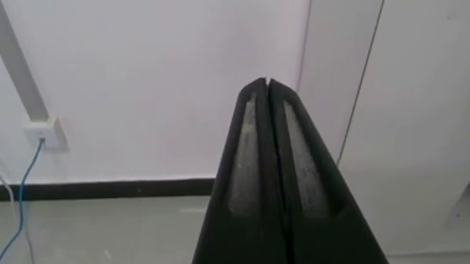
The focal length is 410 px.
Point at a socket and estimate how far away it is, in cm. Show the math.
Pixel: (39, 129)
Opposite edges: (29, 139), (62, 132)
Apparent size = sqrt((62 - 29)^2 + (139 - 132)^2) = 34 px
Real size ≈ 6.4 cm
Distance = focal length * real size / apparent size = 410 * 6.4 / 34 = 77.2 cm
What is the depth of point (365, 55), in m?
0.409
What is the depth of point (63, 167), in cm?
84.2
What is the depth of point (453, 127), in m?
0.497
